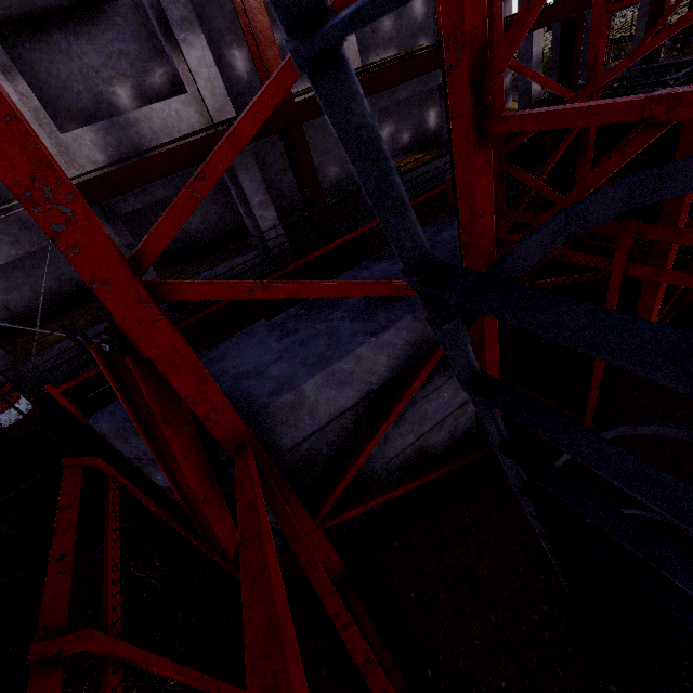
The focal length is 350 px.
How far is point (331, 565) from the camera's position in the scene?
11.2 feet

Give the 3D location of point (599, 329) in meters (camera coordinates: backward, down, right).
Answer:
(-0.34, -0.02, 0.25)

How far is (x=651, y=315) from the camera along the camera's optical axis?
451 cm

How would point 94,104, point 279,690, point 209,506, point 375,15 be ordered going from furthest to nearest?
point 94,104, point 209,506, point 279,690, point 375,15

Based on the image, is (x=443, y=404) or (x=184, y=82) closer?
(x=443, y=404)

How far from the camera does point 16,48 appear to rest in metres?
9.18

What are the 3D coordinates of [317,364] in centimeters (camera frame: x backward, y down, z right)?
(-281, 14, -23)

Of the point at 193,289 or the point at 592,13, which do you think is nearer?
the point at 193,289

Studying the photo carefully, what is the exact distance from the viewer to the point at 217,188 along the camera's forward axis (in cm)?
1288

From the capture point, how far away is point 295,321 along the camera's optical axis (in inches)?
136

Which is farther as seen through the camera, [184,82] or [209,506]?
[184,82]

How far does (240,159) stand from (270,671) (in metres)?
10.6

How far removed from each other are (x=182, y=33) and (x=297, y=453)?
971cm

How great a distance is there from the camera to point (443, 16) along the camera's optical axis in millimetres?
1984

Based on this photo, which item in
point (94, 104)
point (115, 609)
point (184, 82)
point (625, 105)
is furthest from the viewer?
point (94, 104)

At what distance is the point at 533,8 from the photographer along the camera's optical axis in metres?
1.66

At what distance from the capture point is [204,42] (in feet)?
26.0

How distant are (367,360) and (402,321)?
0.44 meters

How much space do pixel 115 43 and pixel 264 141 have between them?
483cm

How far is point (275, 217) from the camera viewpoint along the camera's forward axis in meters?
10.3

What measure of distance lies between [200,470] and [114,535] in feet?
2.18

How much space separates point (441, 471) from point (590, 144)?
6.38 m

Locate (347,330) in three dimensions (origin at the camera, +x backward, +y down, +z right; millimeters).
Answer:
(-3064, -139, 5)
